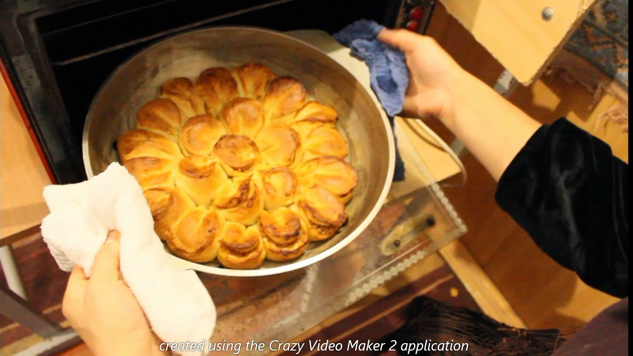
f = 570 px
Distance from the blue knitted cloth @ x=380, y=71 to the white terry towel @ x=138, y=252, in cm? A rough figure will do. 37 centimetres
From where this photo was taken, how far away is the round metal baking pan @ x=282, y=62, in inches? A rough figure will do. 29 inches
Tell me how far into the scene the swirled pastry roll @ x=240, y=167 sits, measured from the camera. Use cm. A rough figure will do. 64 centimetres
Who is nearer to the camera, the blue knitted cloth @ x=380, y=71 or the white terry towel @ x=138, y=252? the white terry towel
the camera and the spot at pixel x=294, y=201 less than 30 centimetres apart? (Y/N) N
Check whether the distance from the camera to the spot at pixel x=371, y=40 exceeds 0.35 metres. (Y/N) Y
